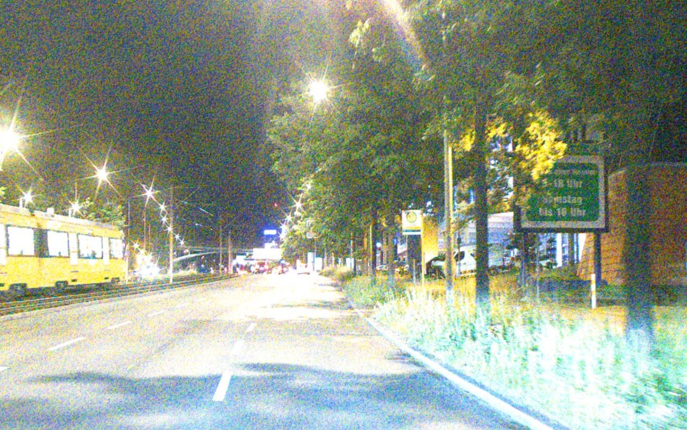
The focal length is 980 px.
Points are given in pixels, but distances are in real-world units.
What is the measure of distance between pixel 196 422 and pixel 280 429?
2.95 ft

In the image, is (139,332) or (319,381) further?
(139,332)

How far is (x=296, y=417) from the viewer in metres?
10.1

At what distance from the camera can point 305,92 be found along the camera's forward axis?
4030 cm

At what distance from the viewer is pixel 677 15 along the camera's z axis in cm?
1181

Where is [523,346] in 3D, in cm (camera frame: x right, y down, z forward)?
(242, 169, 1319)

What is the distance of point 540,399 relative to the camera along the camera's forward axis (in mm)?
10223

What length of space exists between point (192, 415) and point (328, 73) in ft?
96.7

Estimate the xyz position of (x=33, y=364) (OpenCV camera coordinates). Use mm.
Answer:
(-4739, 2164, 14749)

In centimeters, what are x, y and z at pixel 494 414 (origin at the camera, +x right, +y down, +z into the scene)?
(162, 204, 1046)

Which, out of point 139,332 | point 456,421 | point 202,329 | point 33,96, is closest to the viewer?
point 456,421

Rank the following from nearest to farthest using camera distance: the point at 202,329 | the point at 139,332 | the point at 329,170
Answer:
the point at 139,332 < the point at 202,329 < the point at 329,170

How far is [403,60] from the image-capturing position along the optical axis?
1945 cm

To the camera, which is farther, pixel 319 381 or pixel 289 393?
pixel 319 381

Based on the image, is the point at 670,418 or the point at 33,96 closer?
the point at 670,418

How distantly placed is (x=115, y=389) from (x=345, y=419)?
358 cm

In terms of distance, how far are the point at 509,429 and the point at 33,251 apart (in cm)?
3656

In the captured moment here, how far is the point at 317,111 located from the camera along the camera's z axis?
1459 inches

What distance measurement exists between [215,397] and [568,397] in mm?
4093

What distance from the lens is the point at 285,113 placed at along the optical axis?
37.8 metres

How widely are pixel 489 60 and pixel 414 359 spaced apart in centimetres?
493

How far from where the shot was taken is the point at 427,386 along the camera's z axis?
12916 mm

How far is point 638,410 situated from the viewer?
8803mm
